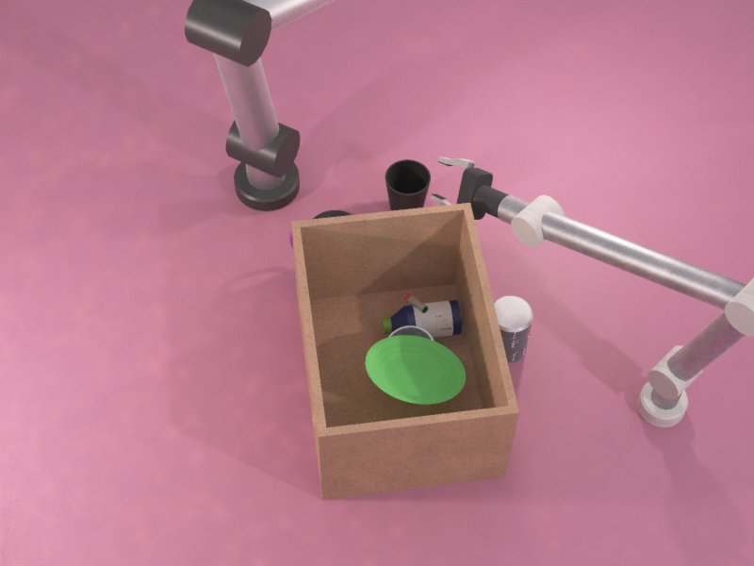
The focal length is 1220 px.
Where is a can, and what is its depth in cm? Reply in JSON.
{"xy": [514, 324], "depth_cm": 202.4}
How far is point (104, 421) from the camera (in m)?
2.039
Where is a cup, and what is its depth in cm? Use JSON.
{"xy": [407, 184], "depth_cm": 228.2}
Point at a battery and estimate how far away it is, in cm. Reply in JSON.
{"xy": [416, 303], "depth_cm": 209.4}
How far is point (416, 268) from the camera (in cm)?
214.2
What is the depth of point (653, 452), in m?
2.015
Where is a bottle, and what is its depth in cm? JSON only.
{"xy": [431, 321], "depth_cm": 208.9}
